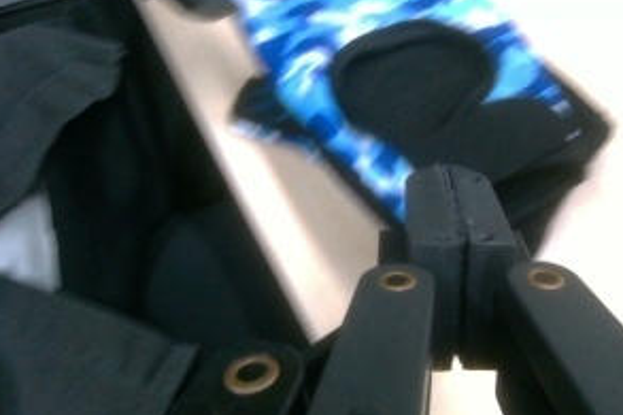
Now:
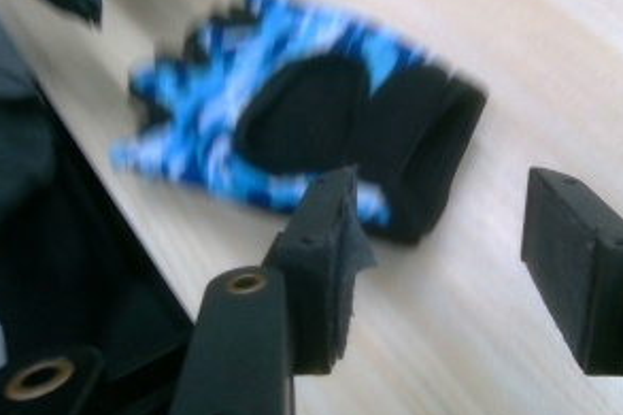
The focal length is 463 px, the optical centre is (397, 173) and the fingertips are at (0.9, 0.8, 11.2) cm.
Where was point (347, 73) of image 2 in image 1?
[473, 66]
